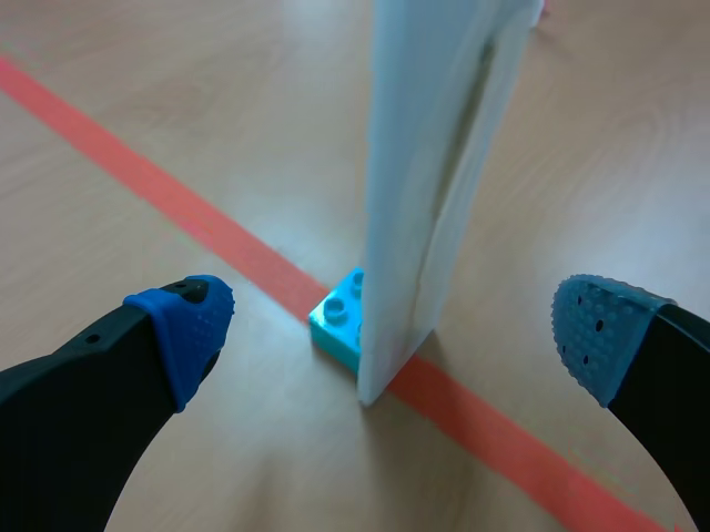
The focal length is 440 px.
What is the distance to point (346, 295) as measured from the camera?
163 millimetres

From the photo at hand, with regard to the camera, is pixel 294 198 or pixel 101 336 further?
pixel 294 198

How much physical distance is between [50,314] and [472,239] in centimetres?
18.3

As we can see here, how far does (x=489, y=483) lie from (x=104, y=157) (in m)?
0.233

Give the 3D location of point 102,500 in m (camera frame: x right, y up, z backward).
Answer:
(-0.045, -0.040, -0.075)

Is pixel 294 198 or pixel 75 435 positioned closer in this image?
pixel 75 435

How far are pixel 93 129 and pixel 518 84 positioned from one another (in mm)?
249

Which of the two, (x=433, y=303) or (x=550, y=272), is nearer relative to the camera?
(x=433, y=303)

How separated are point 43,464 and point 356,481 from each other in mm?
104

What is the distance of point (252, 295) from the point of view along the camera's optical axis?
0.184m

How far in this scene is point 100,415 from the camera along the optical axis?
75 mm

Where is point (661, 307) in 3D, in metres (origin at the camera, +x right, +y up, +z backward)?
(0.057, -0.006, -0.081)

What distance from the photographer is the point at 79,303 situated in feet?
0.587

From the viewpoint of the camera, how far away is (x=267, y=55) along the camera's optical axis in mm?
277

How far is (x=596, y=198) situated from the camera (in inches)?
8.63

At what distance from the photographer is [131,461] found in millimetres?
84

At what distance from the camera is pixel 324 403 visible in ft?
0.526

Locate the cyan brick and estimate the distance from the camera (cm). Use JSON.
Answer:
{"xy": [338, 316], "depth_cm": 15.7}
